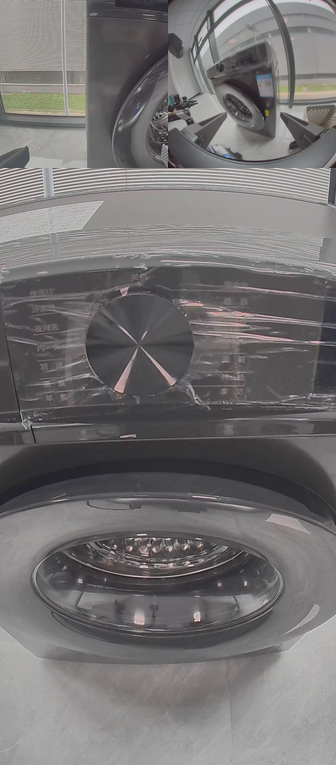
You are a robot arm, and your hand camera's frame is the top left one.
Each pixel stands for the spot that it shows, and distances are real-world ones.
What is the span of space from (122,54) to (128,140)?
7.51 inches

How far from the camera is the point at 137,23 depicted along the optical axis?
0.781ft

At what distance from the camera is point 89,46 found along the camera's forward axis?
0.856 ft

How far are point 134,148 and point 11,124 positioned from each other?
1.036 m

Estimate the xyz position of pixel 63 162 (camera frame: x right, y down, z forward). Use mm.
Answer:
(-118, 443, 735)

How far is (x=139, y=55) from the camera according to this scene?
260mm

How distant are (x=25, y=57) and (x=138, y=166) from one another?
0.915m

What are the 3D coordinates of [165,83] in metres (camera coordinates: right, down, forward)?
(0.160, 0.000, 0.250)

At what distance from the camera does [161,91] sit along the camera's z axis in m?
0.259

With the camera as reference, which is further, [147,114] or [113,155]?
[113,155]

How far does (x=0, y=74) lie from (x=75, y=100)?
609mm

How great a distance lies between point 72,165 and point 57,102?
490 millimetres

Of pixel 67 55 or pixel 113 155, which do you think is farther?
pixel 67 55

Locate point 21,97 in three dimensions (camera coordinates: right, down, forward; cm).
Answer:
(-49.6, 10.9, 106.3)

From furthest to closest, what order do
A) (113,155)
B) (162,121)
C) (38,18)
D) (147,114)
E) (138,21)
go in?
1. (38,18)
2. (162,121)
3. (113,155)
4. (147,114)
5. (138,21)

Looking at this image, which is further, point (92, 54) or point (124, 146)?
point (124, 146)

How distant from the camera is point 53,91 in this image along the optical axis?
1.040 m

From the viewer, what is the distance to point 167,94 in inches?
10.58

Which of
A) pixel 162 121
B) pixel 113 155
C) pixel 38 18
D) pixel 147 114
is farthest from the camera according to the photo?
pixel 38 18

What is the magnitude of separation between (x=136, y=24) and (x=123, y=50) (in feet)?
0.185

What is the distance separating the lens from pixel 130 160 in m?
0.320

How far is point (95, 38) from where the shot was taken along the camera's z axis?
0.253m

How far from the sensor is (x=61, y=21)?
33.14 inches
